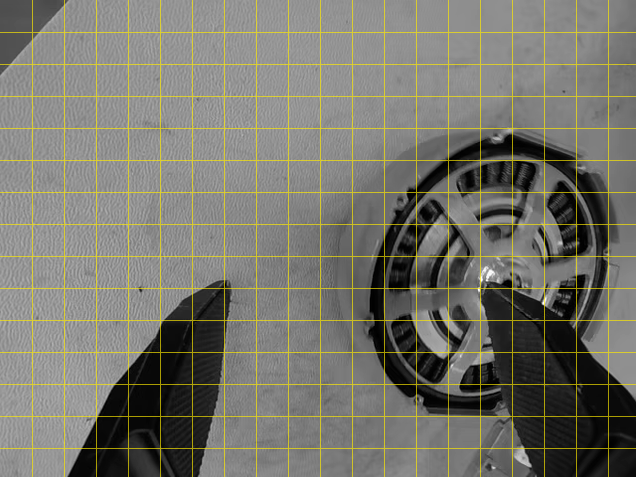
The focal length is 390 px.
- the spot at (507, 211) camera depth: 11 cm
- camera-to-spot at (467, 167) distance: 11 cm
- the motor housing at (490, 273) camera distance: 11 cm
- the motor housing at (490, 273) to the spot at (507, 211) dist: 2 cm
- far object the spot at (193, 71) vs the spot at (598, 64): the spot at (598, 64)
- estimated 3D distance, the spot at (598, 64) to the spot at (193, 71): 16 cm
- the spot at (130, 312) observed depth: 11 cm
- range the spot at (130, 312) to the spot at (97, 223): 3 cm
